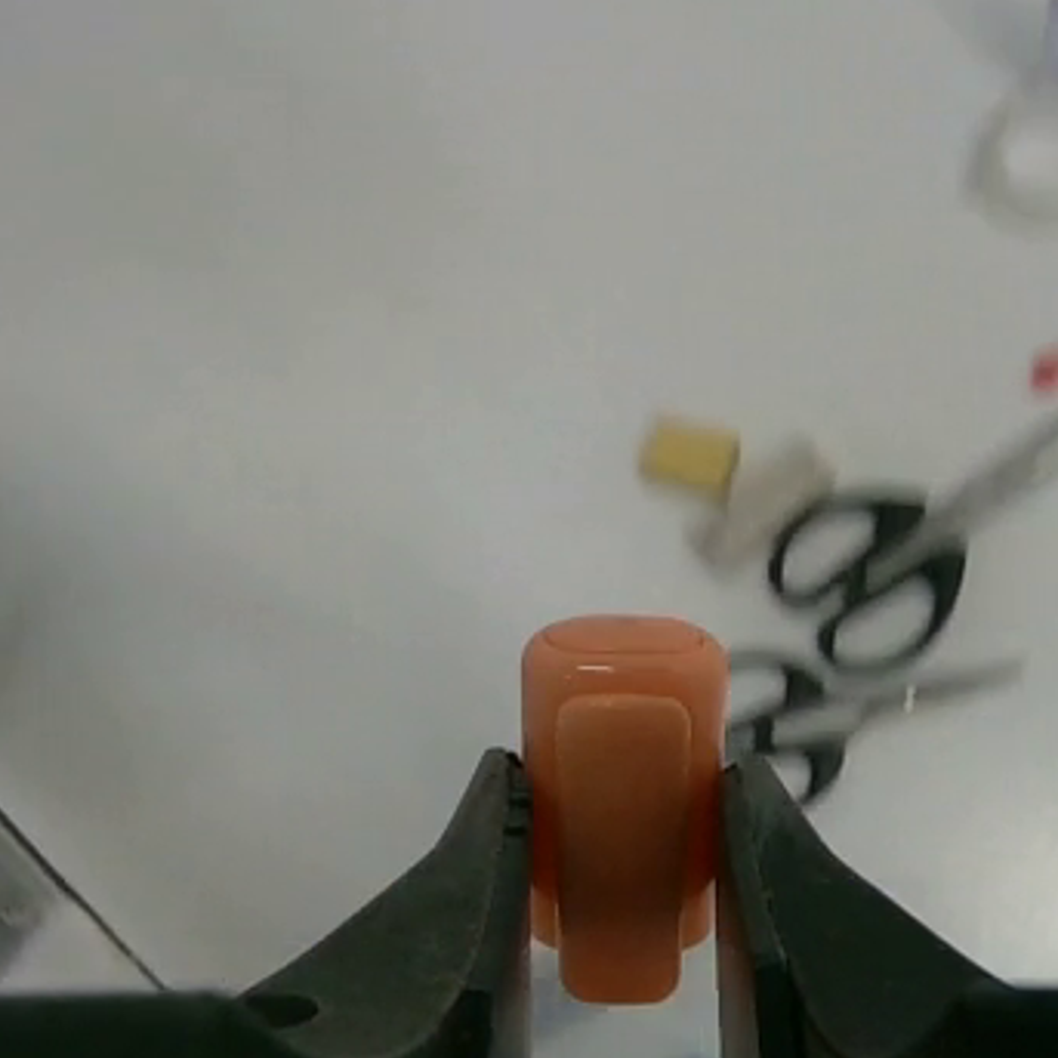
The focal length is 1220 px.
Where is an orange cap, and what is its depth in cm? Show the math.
Pixel: (627, 834)
Endpoints: (626, 618), (626, 1004)
Apparent size = 1004 - 618 = 386 px
Actual size: about 4.6 cm
Depth = focal length * actual size / apparent size = 1220 * 4.6 / 386 = 14.5 cm
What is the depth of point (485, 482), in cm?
46.7
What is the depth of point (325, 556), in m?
0.47
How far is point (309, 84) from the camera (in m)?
0.53
